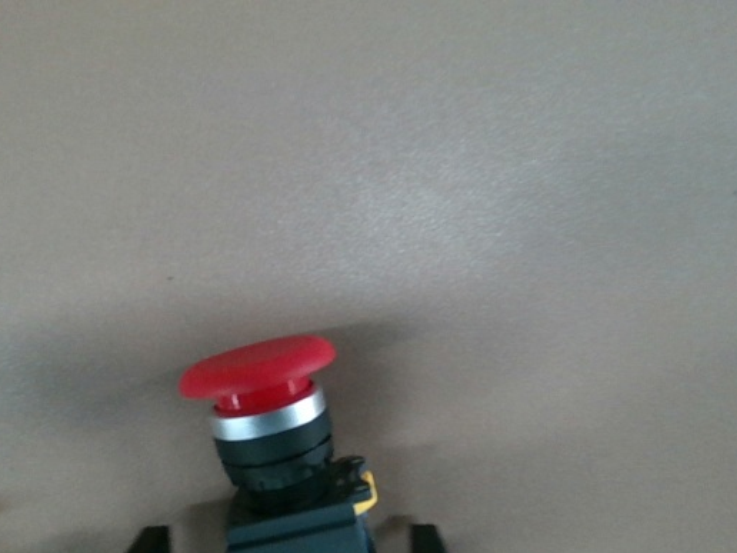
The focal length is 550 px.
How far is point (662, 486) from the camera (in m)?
0.16
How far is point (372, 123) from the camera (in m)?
0.15
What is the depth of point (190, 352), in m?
0.16
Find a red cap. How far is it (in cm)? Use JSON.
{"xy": [260, 377], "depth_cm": 13.5}
